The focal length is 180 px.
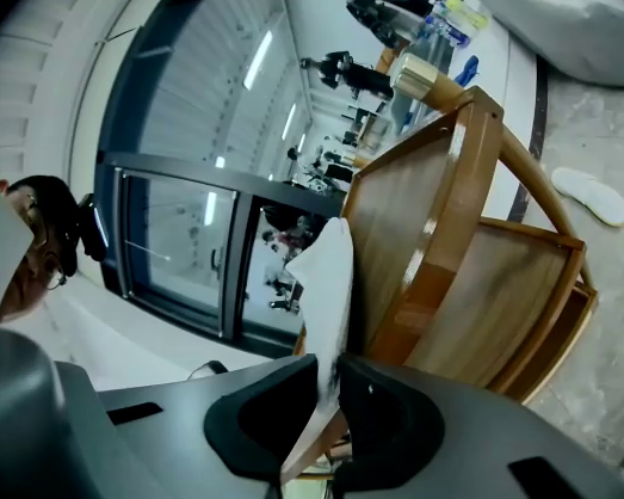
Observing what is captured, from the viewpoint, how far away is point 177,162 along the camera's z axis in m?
0.682

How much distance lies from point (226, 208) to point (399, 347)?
851mm

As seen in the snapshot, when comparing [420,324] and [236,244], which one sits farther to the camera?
[236,244]

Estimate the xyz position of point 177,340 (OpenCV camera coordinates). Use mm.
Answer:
(-799, 510, 845)

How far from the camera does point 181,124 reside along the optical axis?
2.083 m

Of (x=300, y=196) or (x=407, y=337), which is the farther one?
(x=300, y=196)

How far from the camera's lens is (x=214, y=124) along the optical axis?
2657 millimetres

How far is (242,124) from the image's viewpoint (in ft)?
10.869

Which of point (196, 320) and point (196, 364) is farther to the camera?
point (196, 320)

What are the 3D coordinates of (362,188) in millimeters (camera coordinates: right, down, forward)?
(82, -104, 290)

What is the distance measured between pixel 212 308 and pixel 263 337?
0.375m

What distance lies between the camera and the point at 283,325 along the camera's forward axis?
4.015 feet

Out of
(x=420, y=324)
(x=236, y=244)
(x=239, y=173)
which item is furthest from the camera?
(x=236, y=244)

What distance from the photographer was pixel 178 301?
104.1 centimetres

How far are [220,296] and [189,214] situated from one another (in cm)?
44.9

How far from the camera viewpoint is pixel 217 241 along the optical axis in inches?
33.49

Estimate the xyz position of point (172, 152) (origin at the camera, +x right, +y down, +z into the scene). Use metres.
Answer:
(-2.022, -1.442, 2.147)

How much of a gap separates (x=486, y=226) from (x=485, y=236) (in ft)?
0.070

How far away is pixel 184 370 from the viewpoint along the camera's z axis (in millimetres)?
721

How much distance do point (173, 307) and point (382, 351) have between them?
135.4 cm

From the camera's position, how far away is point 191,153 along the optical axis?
2.485 meters

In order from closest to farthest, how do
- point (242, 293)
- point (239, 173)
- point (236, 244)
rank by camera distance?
1. point (239, 173)
2. point (236, 244)
3. point (242, 293)

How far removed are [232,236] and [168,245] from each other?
0.462 m
